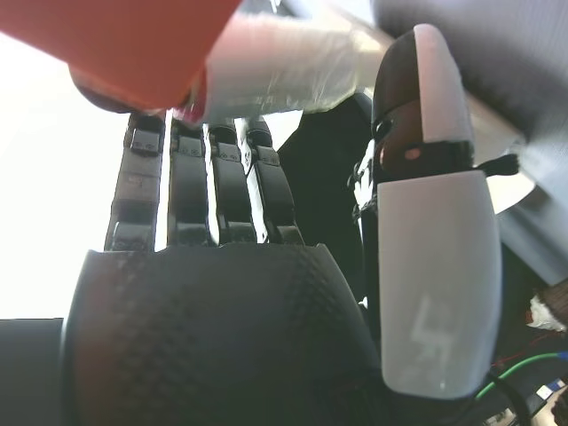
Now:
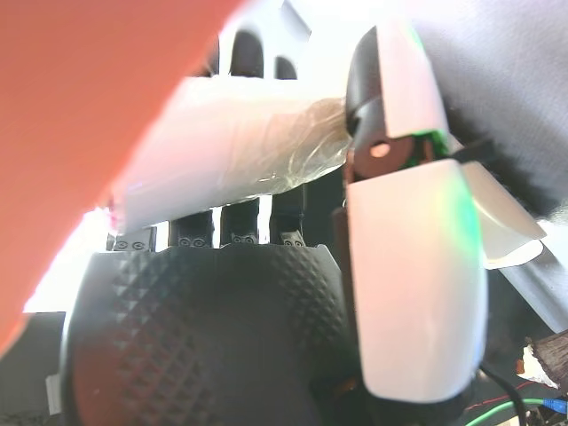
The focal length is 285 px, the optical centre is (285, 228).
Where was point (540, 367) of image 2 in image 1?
[547, 313]
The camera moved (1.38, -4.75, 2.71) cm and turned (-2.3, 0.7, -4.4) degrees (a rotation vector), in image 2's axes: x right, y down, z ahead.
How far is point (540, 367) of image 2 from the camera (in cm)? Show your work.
In image 1: (547, 313)
Lens distortion: too large to triangulate
Depth by eye: about 29.9 cm
